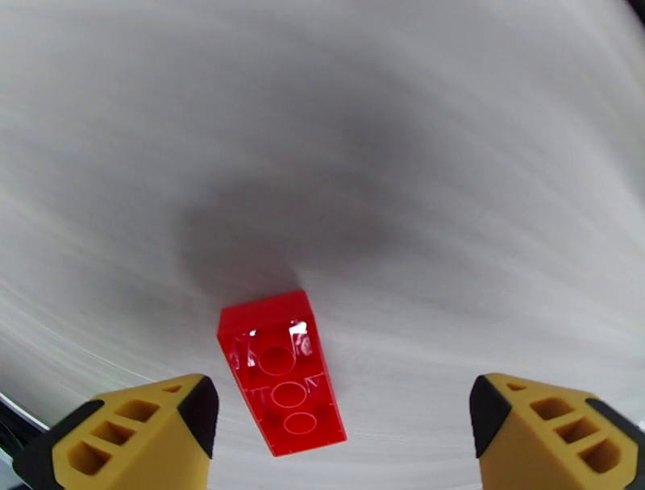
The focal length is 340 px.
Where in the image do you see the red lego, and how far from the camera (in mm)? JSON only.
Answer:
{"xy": [280, 371], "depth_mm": 101}

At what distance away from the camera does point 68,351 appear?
4.11 inches

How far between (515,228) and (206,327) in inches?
5.37

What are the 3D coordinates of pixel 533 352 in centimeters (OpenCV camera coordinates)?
(11.7, 6.6, 16.3)

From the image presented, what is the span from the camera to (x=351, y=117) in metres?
0.11

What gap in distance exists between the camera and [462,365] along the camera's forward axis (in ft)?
0.49

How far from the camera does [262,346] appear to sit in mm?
98

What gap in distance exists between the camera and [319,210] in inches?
4.56

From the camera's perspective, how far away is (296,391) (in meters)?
0.10

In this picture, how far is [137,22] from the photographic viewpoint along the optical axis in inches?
3.32

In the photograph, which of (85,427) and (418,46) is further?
(418,46)

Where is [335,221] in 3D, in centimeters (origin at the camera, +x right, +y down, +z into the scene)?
(0.1, -0.6, 11.8)

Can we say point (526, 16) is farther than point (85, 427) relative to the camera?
Yes

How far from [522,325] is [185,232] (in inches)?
6.45

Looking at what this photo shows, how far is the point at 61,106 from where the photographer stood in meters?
0.08

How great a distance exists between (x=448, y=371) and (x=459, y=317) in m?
0.03

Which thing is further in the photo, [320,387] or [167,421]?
[320,387]

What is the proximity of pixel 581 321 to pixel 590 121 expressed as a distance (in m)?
0.13
